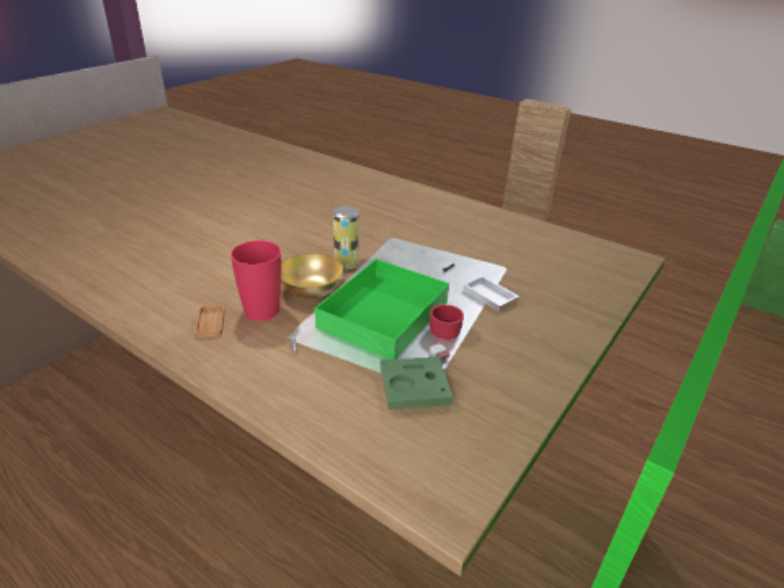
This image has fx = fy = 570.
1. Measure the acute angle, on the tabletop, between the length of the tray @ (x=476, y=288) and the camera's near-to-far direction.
about 42°
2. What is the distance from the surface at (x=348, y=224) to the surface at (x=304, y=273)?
about 14 cm
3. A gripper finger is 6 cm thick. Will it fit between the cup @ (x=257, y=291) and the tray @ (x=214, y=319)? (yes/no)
no
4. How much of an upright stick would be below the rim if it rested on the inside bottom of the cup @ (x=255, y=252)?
about 13 cm
